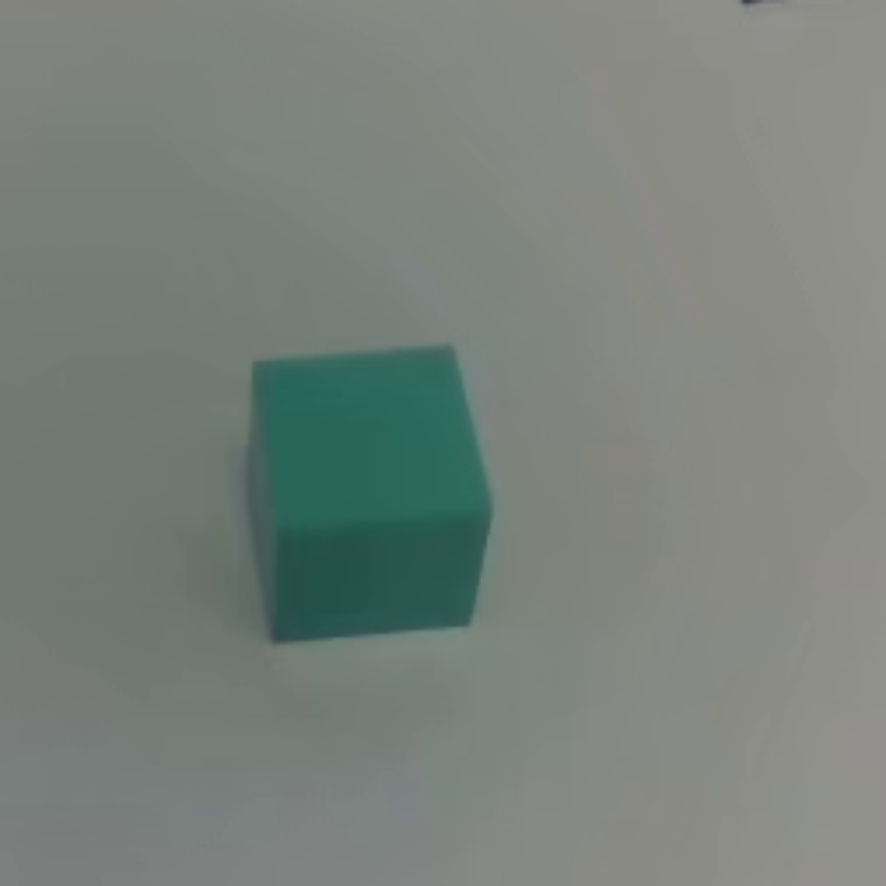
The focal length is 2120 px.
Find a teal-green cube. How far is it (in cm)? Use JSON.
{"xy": [369, 492], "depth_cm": 39.5}
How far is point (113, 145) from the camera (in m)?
0.504
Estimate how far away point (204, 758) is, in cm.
41.0
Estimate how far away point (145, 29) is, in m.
0.527
